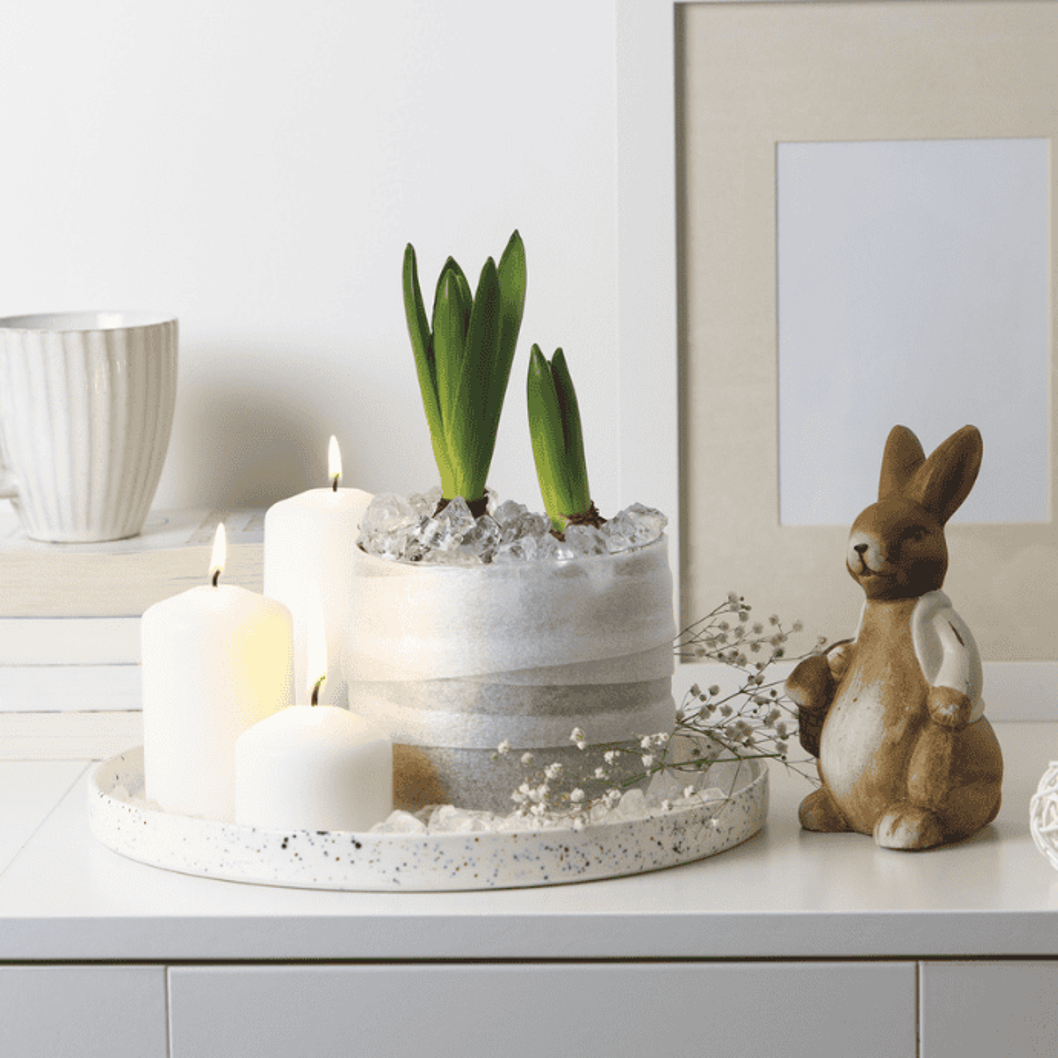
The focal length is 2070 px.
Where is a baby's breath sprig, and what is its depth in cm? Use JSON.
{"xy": [692, 733], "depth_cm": 103.9}
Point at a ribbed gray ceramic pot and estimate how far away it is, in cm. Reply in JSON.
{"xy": [508, 666], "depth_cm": 89.5}
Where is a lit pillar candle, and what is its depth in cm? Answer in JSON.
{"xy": [207, 687], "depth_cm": 93.1}
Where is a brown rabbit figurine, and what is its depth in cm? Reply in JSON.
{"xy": [903, 672], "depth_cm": 90.1}
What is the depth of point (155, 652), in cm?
93.1
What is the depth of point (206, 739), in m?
0.93
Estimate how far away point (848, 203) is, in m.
1.17
